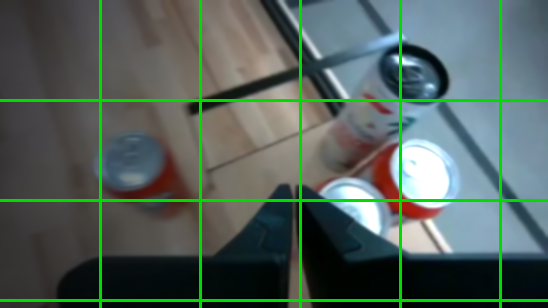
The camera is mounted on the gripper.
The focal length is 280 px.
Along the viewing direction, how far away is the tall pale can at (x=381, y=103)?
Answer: 205 mm
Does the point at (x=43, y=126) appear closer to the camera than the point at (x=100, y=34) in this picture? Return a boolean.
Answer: true
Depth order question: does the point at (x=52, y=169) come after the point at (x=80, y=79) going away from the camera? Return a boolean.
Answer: false
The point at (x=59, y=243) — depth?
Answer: 309 mm
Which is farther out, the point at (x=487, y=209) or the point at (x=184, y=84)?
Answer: the point at (x=487, y=209)
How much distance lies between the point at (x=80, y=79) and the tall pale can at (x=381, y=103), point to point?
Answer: 402 mm
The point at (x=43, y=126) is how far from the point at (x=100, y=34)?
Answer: 164 mm
